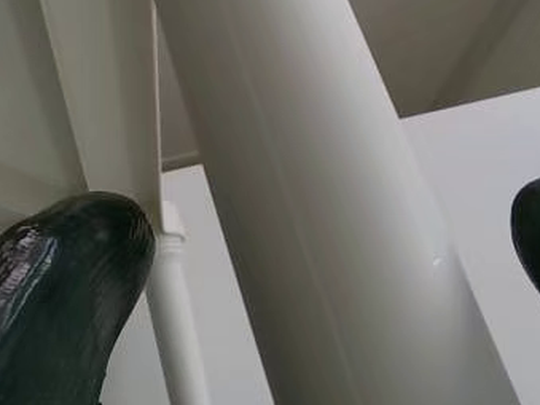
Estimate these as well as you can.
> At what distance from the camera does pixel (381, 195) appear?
0.085 m
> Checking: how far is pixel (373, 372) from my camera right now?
0.079 m
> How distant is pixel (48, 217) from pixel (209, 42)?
0.034 m
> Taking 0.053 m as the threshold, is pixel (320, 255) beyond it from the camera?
yes
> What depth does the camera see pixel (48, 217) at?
0.081 m
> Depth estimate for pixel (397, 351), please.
0.080 m
